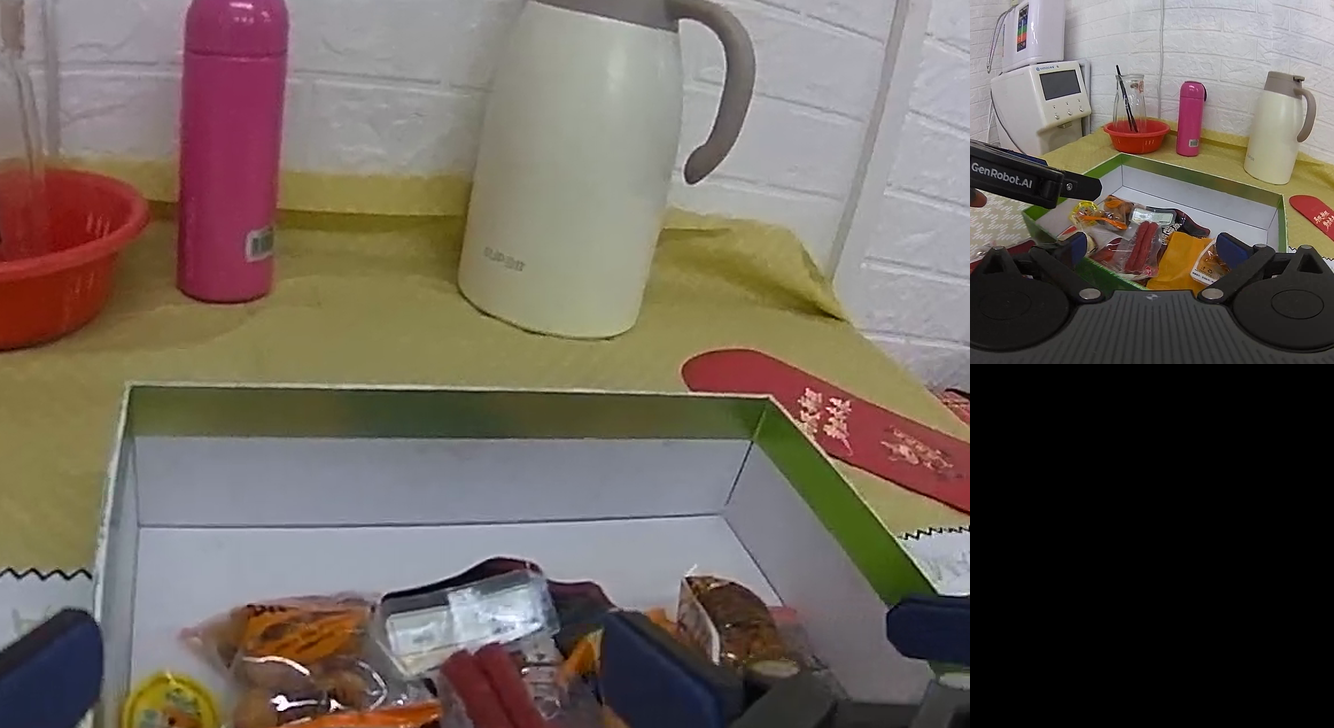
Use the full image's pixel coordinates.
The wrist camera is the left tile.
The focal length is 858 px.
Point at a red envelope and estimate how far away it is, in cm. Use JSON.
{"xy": [854, 429], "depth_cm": 48.3}
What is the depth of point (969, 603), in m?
0.177
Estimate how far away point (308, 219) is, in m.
0.596
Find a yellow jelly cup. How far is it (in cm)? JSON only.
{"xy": [165, 722], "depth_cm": 23.4}
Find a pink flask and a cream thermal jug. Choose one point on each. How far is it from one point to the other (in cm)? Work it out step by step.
Pink flask: at (229, 144), depth ≈ 48.5 cm
Cream thermal jug: at (580, 144), depth ≈ 49.1 cm
Gap in the image plane ≈ 21.0 cm
Depth gap = 49.1 - 48.5 = 0.6 cm
Total distance = √(gap in the image plane² + depth gap²) = √(21.0² + 0.6²) = 21.0 cm
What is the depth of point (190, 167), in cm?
49.4
